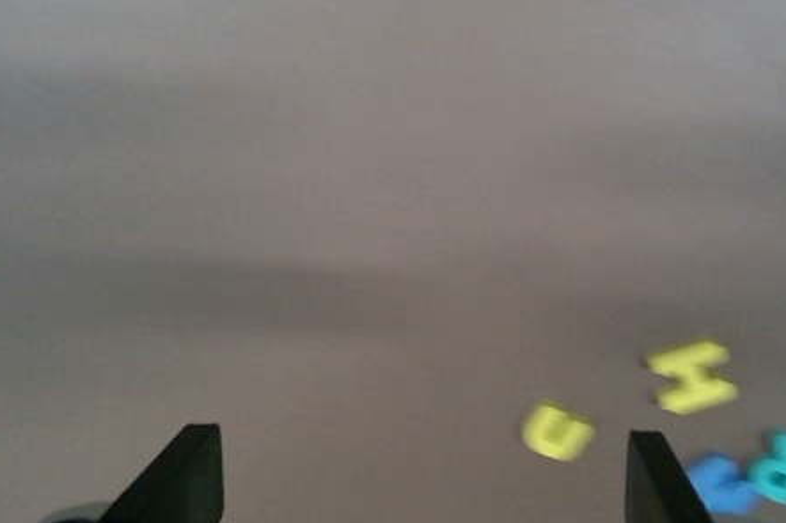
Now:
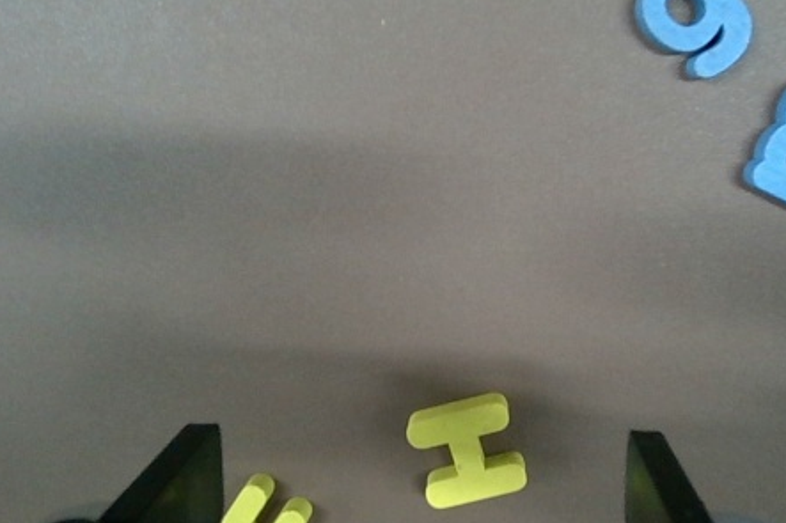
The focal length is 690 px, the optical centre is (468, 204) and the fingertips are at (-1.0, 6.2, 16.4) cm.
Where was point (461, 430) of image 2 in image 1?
[685, 361]
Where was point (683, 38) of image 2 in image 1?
out of view
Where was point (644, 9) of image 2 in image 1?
out of view
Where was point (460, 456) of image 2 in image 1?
[685, 377]
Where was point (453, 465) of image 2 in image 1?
[678, 382]
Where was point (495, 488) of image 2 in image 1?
[715, 399]
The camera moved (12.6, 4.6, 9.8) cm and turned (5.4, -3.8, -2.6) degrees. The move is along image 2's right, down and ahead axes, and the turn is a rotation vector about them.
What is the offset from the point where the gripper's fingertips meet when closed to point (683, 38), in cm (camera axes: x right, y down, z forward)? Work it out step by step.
Same point in image 1: out of view, so can't triangulate
Depth ~ 18.9 cm
Right of the camera = (x - centre x) * depth / focal length = (683 - 468) * 18.9 / 690 = 5.9 cm
Down from the camera = (y - centre y) * depth / focal length = (38 - 204) * 18.9 / 690 = -4.5 cm
From the fingertips = (right, down, depth) - fingertips = (5.9, -4.5, 18.9) - (-1.0, 6.2, 16.4) = (6.9, -10.7, 2.5) cm
Between the fingers? no
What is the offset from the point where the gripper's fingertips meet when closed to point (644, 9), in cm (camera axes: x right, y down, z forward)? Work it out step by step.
Same point in image 1: out of view, so can't triangulate
Depth ~ 18.9 cm
Right of the camera = (x - centre x) * depth / focal length = (644 - 468) * 18.9 / 690 = 4.8 cm
Down from the camera = (y - centre y) * depth / focal length = (9 - 204) * 18.9 / 690 = -5.3 cm
From the fingertips = (right, down, depth) - fingertips = (4.8, -5.3, 18.9) - (-1.0, 6.2, 16.4) = (5.8, -11.5, 2.5) cm
Between the fingers? no
